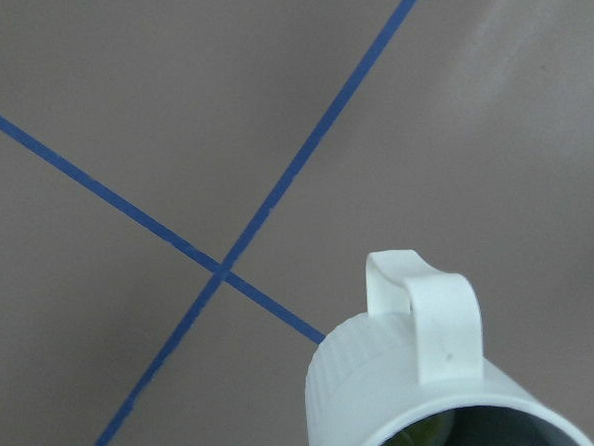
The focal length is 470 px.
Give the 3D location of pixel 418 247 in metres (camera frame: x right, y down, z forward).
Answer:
(0.101, 0.020, 0.394)

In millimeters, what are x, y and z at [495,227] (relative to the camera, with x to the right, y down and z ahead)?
(164, 3, 393)

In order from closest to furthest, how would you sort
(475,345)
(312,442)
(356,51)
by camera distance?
1. (475,345)
2. (312,442)
3. (356,51)

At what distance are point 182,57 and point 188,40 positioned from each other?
14 mm

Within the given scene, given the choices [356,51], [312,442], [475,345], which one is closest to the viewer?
[475,345]

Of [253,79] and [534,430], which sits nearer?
[534,430]

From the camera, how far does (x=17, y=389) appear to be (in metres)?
0.398

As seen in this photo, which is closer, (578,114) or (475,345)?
(475,345)

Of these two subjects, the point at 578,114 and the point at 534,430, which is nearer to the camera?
the point at 534,430

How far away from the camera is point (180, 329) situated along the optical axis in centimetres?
39.7

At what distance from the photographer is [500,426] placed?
0.178m

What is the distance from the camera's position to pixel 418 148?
1.272 ft

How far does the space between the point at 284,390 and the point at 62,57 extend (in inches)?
13.09

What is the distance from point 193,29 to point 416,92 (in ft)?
0.612

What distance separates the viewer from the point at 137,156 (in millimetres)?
386

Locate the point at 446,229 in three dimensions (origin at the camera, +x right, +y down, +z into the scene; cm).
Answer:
(12.4, 0.5, 39.3)

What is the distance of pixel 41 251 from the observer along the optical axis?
0.391 metres

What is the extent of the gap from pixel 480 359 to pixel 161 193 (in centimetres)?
30.1

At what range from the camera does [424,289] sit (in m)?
0.152

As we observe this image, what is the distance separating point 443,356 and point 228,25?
322mm

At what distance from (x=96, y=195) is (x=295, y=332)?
0.202 metres

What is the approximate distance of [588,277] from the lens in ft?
1.301

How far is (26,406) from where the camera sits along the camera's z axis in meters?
0.399
